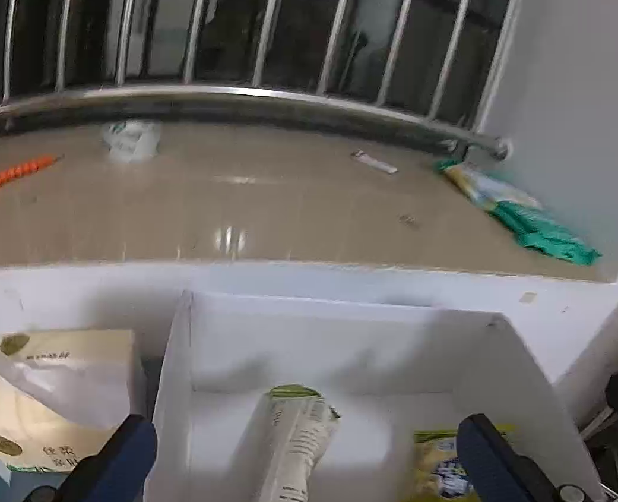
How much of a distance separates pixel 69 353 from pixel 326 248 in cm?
24.7

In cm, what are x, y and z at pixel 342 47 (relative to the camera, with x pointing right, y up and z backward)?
(6.4, 41.3, -65.1)

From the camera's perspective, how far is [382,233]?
1.350 feet

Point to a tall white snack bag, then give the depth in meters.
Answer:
[283,488], 0.197 meters

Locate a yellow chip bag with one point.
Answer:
(441, 485)

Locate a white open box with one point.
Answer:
(174, 375)

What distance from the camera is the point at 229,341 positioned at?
28.2 centimetres

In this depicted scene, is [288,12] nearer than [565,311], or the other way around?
[565,311]

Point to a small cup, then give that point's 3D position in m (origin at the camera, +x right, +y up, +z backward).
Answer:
[129, 137], at (-0.255, 0.172, -0.465)

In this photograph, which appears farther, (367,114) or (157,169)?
(367,114)

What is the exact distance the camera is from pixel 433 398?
34.9cm

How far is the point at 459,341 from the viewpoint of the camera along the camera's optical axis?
0.319 meters

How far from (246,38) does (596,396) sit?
55.37 inches

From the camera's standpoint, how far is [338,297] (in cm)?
34.8

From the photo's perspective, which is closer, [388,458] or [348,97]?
[388,458]

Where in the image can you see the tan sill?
(227, 214)

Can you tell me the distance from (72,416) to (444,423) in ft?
1.094

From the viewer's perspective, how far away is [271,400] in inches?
11.99

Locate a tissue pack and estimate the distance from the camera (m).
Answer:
[48, 399], 0.181 m

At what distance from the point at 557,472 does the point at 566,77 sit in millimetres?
799

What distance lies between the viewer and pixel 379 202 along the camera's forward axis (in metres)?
0.499

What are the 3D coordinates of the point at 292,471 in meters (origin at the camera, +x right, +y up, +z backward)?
(-0.011, -0.146, -0.212)

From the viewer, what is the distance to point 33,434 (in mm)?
174
